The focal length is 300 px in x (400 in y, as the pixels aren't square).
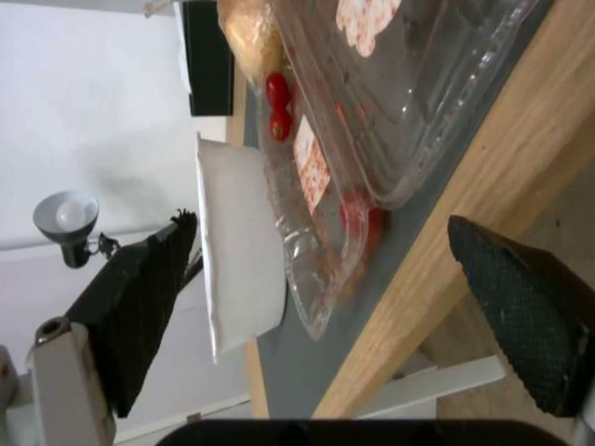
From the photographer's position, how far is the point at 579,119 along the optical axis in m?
0.091

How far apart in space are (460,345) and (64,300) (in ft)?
4.579

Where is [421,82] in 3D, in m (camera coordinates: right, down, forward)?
(0.058, -0.049, 0.140)

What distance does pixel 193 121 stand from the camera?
860 mm

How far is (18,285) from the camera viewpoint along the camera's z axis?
97.1cm

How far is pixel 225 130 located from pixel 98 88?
12.55 inches

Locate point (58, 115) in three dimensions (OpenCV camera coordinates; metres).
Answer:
(-0.594, -0.198, 0.743)

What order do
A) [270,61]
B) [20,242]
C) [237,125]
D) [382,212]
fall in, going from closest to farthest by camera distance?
[382,212], [270,61], [237,125], [20,242]

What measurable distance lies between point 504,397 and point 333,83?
105.3cm

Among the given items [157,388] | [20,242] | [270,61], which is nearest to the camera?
[270,61]

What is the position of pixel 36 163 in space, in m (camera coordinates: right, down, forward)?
(-0.693, -0.116, 0.793)

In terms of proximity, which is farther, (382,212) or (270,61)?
(270,61)

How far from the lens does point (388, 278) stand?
18.6cm

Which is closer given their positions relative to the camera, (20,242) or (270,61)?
(270,61)

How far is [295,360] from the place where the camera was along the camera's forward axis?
0.365m

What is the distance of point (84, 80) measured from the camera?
71.9cm

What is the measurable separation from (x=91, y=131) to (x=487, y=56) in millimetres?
926

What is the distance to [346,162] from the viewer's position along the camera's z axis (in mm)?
194

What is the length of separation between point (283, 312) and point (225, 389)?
91.9 centimetres

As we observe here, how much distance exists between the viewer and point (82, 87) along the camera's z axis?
0.724m

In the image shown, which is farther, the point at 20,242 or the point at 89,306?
the point at 20,242

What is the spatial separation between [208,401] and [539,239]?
1138 mm

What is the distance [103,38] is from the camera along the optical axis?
2.244 ft
